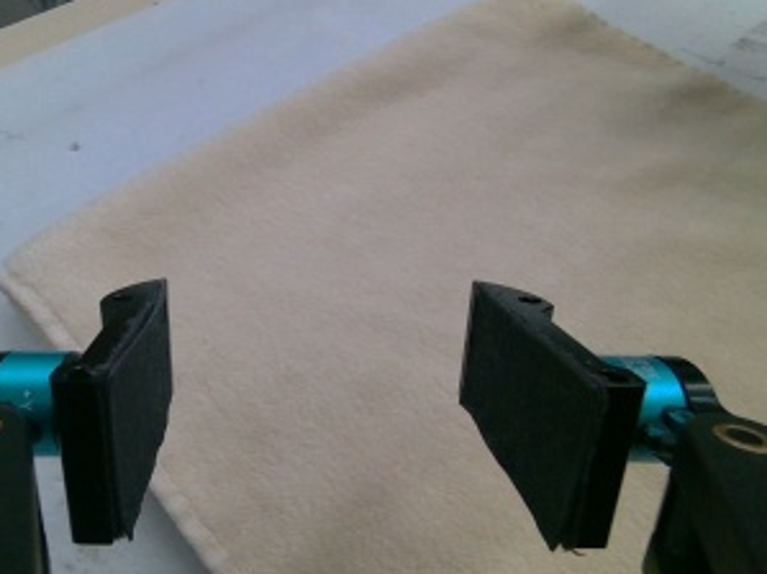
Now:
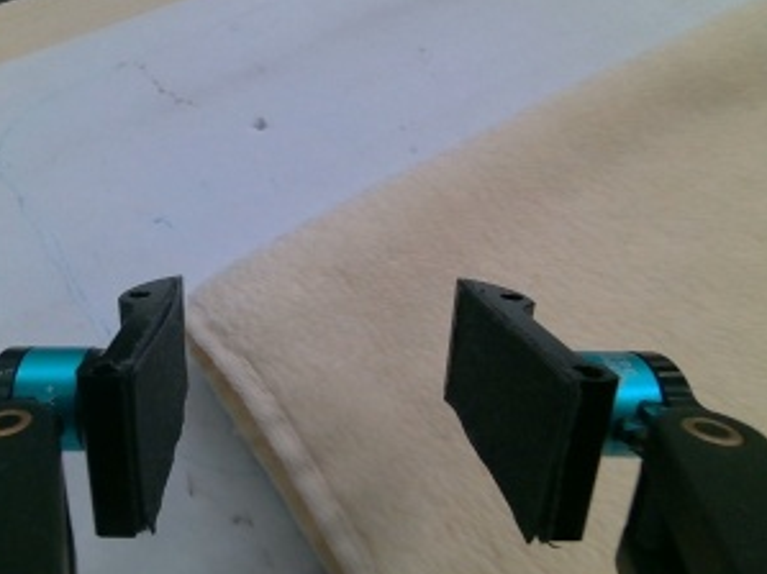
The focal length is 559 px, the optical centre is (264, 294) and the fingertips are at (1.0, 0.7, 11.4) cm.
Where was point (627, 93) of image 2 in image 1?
[324, 93]
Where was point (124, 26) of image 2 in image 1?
out of view
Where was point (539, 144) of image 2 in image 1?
[259, 133]
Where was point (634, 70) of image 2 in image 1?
[331, 78]
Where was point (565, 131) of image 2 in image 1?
[279, 123]
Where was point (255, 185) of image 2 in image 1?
[69, 190]
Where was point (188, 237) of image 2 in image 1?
[17, 232]
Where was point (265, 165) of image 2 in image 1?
[78, 175]
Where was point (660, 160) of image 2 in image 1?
[353, 136]
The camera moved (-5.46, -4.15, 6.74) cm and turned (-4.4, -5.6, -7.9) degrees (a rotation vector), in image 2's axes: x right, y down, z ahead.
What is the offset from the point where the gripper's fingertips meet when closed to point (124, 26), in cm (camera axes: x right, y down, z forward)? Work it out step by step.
Match in image 1: out of view, so can't triangulate
Depth ≈ 25.1 cm
Right of the camera ≈ -6.4 cm
Down from the camera ≈ -12.2 cm
Offset = (right, down, depth) - fingertips = (-6.4, -12.2, 25.1) - (1.0, 0.7, 11.4) = (-7.4, -12.9, 13.7) cm
If I closed now, would that point be between the fingertips? no
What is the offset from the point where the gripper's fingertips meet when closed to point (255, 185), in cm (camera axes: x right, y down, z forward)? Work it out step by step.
Match in image 1: (69, 190)
Lens distortion: small
Corrected for the turn = (69, 190) rotated by (4.4, 5.6, 7.9) degrees = (144, 126)
Shift in x = 144 - 255 = -111 px
Pixels from centre = 144 - 264 = -120 px
Depth = (focal length · move right - pixels from centre · move ahead) / shift = (559 · (-5.46) - (-120) · 6.74) / (-111) = (-3052.14 - (-808.8)) / (-111) = -2243.34 / (-111) = 20.2 cm
Right of the camera = (x - centre x) · depth / focal length = (255 - 264) · 20.2 / 559 = -0.3 cm
Down from the camera = (y - centre y) · depth / focal length = (185 - 294) · 20.2 / 559 = -3.9 cm
Offset = (right, down, depth) - fingertips = (-0.3, -3.9, 20.2) - (1.0, 0.7, 11.4) = (-1.3, -4.6, 8.8) cm
If I closed now, would that point be between the fingertips? no
